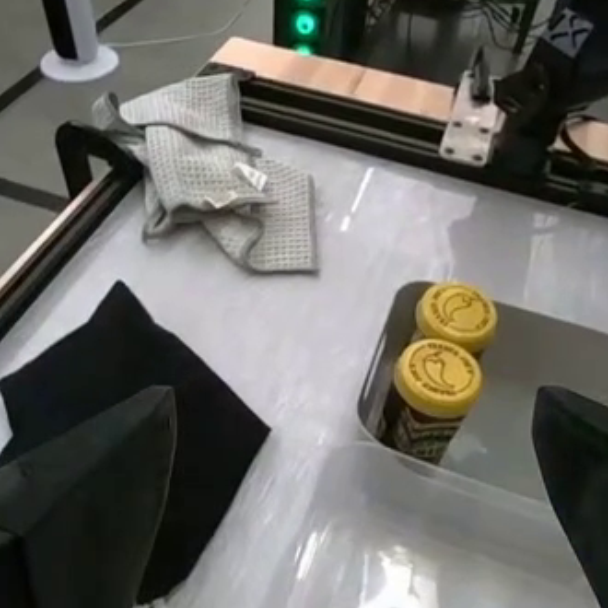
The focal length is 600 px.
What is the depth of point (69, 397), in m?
0.389
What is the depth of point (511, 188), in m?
0.637
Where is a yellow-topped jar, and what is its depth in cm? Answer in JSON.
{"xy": [435, 391], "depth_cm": 33.2}
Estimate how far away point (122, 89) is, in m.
2.417
